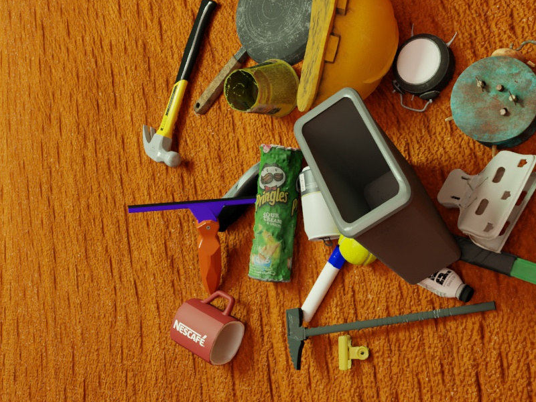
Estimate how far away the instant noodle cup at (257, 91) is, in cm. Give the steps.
Edge pixels: (223, 88), (297, 88)
Actual span across the view ≈ 12.3 cm
Span in the image = 297 - 223 = 74 px
Focal length ≈ 610 px
Distance from the camera = focal length * actual span / span in the image = 610 * 12.3 / 74 = 101.4 cm
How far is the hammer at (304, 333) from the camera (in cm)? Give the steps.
Edge pixels: (291, 361), (492, 301)
Actual span across the view ≈ 31.0 cm
Span in the image = sqrt((492 - 291)^2 + (361 - 301)^2) = 210 px
Distance from the camera = focal length * actual span / span in the image = 610 * 31.0 / 210 = 90.0 cm
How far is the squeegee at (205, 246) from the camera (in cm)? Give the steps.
Edge pixels: (128, 205), (241, 205)
Actual span across the view ≈ 19.4 cm
Span in the image = 241 - 128 = 113 px
Distance from the camera = focal length * actual span / span in the image = 610 * 19.4 / 113 = 104.7 cm
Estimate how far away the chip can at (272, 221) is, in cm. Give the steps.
Edge pixels: (282, 145), (269, 281)
Actual span across the view ≈ 22.4 cm
Span in the image = sqrt((282 - 269)^2 + (281 - 145)^2) = 137 px
Distance from the camera = focal length * actual span / span in the image = 610 * 22.4 / 137 = 99.7 cm
